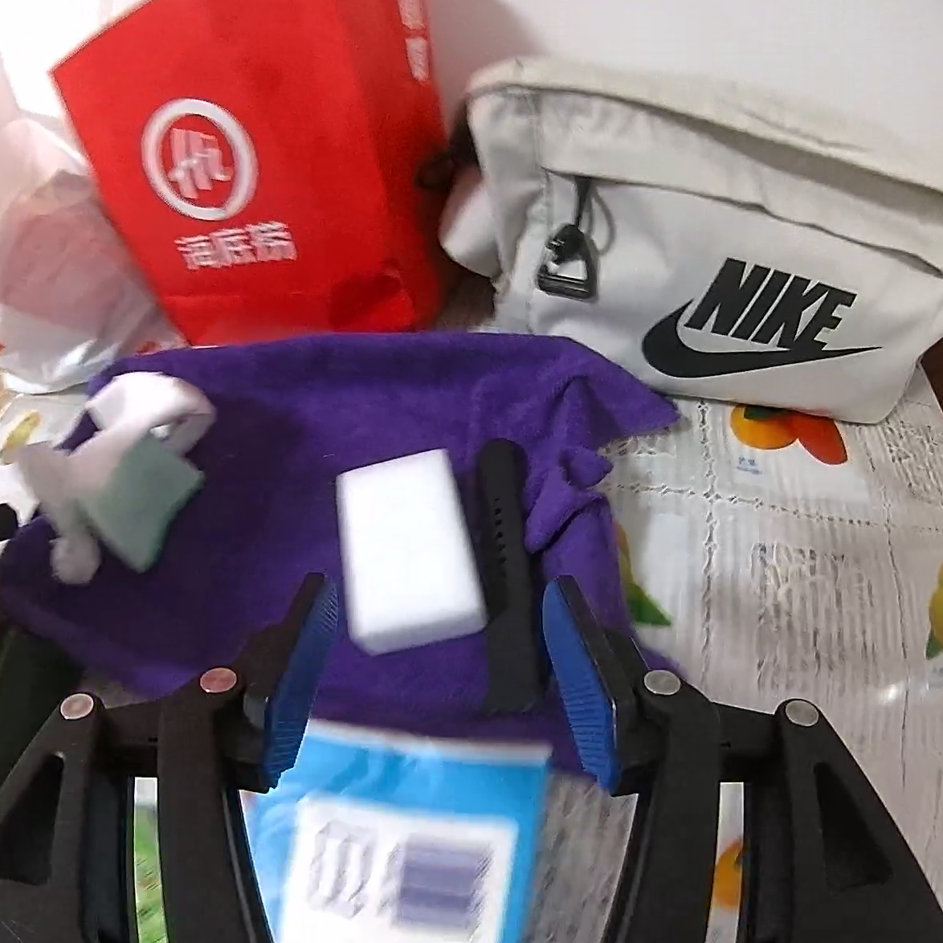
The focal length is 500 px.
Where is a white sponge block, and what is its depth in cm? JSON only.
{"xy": [414, 589], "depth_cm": 18.0}
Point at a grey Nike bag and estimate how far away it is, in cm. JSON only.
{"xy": [740, 245], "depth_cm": 18.8}
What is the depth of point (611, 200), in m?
0.20
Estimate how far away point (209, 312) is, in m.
0.34
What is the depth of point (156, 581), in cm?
23.6
